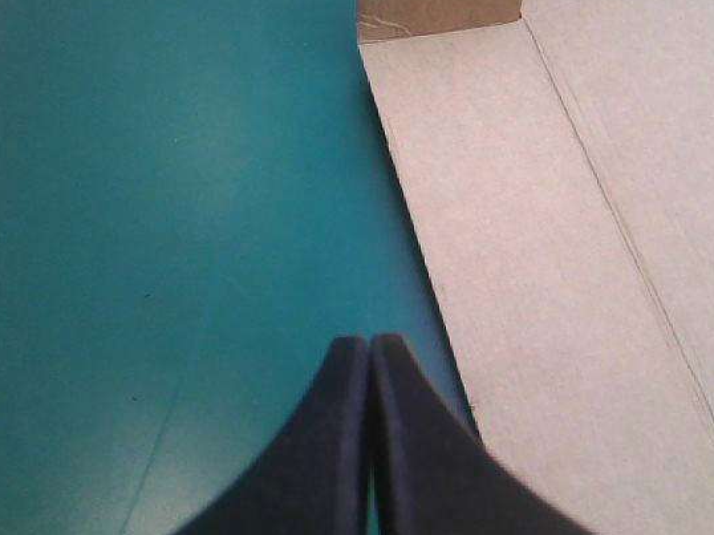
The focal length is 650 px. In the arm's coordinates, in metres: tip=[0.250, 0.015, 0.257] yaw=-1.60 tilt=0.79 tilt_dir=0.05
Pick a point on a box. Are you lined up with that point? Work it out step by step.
Box: at (580, 230)
Going straight down, the gripper lands at: (405, 448)
Error right in the image ≈ 0.082 m
Error up in the image ≈ 0.089 m
Image right, in the arm's axes = (cos(yaw), sin(yaw)) = (cos(-1.60), sin(-1.60)) = (-0.029, -1.000)
Image up, in the arm's axes = (-sin(yaw), cos(yaw)) = (1.000, -0.029)
Move = error right × image right + error up × image up = 0.082 × (-0.029, -1.000) + 0.089 × (1.000, -0.029) = (0.087, -0.085) m
Target = tip + move = (0.250, 0.015) + (0.087, -0.085) = (0.337, -0.070) m
Length of the move = √(0.087² + (-0.085)²) = 0.122 m
Lined up (within 0.02 m)? 0.122 ≥ 0.02, so no
